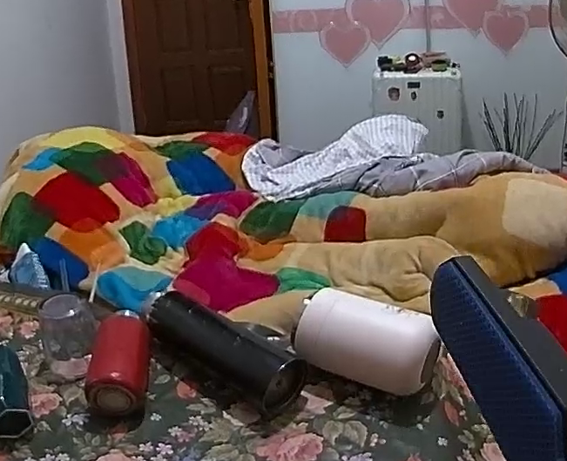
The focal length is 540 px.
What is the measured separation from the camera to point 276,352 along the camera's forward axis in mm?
499

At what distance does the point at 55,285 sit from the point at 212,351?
443mm

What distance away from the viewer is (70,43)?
2413 millimetres

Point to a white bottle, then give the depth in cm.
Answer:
(369,340), 49.1 cm

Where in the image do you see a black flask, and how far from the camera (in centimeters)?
(227, 350), 50.9 centimeters

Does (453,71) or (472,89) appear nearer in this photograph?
(453,71)

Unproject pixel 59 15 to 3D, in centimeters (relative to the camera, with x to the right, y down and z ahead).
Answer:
(-107.6, -101.8, 228.8)

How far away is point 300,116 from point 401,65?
539 mm

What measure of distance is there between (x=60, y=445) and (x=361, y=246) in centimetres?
58.7

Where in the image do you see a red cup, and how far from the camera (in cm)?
(114, 362), 49.1 cm

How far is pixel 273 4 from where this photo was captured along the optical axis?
2.157 metres

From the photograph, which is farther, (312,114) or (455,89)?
(312,114)

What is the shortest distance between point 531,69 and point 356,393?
6.744 ft

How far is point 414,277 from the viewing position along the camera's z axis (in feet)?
2.692

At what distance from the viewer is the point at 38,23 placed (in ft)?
6.925

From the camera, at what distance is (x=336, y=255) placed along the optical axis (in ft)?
2.991

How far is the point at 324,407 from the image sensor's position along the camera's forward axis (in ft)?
1.661

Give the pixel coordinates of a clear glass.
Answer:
(69, 337)

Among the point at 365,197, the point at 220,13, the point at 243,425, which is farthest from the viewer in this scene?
the point at 220,13

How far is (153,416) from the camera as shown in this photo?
499mm

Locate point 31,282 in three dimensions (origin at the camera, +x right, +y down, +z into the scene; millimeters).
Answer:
(-414, 102, 835)
